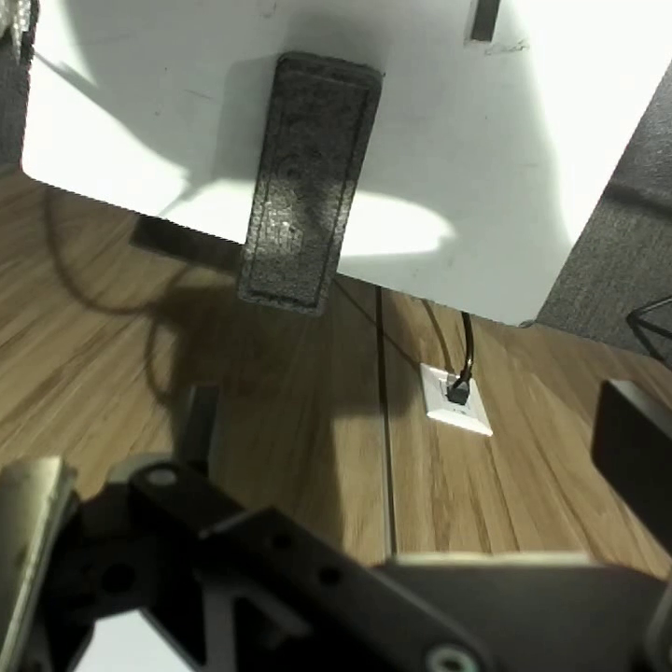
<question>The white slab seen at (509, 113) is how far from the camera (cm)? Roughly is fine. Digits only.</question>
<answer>34</answer>
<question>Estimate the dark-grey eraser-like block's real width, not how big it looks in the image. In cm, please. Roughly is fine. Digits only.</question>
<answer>5</answer>
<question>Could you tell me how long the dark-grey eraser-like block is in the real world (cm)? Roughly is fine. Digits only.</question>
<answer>13</answer>
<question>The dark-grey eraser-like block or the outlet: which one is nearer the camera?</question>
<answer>dark-grey eraser-like block</answer>
